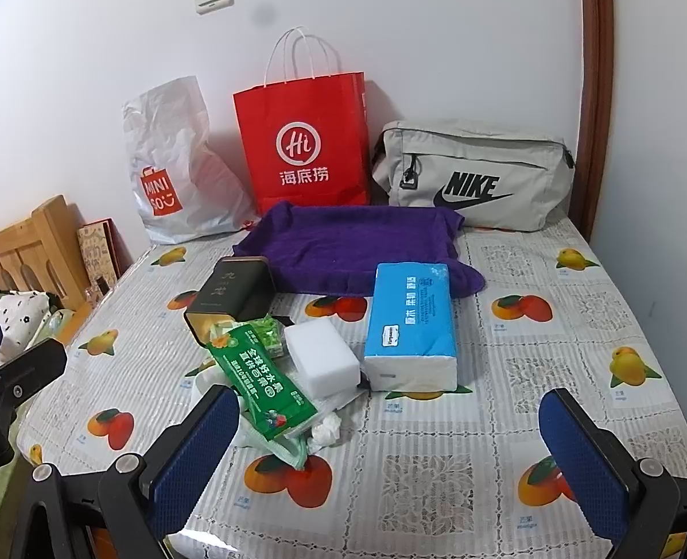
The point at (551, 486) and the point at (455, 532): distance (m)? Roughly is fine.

0.09 m.

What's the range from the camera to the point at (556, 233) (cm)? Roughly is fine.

56 cm.

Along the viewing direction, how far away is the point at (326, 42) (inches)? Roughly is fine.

24 in.

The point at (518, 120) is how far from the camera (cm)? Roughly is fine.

64 cm.

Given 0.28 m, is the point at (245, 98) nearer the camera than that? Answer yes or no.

No.

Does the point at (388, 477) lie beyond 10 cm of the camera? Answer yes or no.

Yes.

